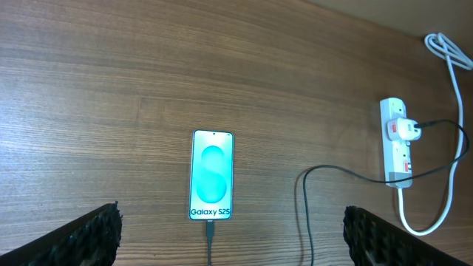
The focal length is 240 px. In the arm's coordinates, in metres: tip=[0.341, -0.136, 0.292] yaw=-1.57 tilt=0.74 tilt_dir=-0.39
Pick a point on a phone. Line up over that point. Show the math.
Phone: at (211, 199)
Going straight down, the gripper lands at: (170, 194)
Gap right in the picture ≈ 0.064 m
Gap up in the picture ≈ -0.008 m
Picture right, in the arm's axes = (cos(yaw), sin(yaw)) = (cos(-1.57), sin(-1.57)) = (0.001, -1.000)
Picture up, in the arm's axes = (-sin(yaw), cos(yaw)) = (1.000, 0.001)
Move = gap right × picture right + gap up × picture up = 0.064 × (0.001, -1.000) + (-0.008) × (1.000, 0.001) = (-0.008, -0.064) m
New position = tip + move = (0.341, -0.136) + (-0.008, -0.064) = (0.333, -0.200) m
Length of the move = √((-0.008)² + (-0.064)²) = 0.064 m
Lined up before the move (within 0.02 m)? 0.064 ≥ 0.02, so no
